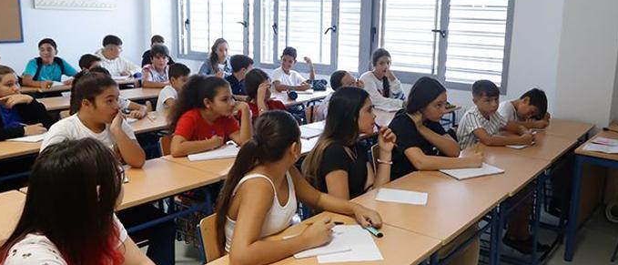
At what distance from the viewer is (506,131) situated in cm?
393

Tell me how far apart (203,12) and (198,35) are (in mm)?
370

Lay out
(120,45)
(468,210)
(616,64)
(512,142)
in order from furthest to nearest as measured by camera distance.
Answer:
(120,45) > (616,64) > (512,142) > (468,210)

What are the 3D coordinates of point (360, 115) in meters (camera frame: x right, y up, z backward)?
(0.24, 0.08, -2.43)

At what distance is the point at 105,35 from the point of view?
8.32 metres

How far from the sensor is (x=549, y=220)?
4.13 metres

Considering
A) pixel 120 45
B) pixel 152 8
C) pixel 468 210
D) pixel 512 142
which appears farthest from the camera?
pixel 152 8

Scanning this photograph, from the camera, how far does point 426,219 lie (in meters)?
2.22

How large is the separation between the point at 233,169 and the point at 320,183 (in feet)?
1.77

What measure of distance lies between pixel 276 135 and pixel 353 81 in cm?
417

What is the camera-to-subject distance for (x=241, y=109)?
3630 millimetres

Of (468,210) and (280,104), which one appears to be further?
(280,104)

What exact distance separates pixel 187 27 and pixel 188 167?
6.08m

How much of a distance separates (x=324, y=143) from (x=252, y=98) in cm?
228

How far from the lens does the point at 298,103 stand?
549 cm

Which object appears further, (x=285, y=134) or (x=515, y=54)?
(x=515, y=54)

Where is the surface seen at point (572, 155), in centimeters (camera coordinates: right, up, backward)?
(187, -16, -374)

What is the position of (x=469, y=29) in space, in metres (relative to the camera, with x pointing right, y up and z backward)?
(1.74, 1.11, -5.75)

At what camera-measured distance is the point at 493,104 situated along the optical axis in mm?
3593

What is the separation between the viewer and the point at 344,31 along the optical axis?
6.80 metres

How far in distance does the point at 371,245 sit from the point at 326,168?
52 cm

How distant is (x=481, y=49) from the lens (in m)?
5.70

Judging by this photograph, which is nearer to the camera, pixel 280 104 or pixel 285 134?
pixel 285 134
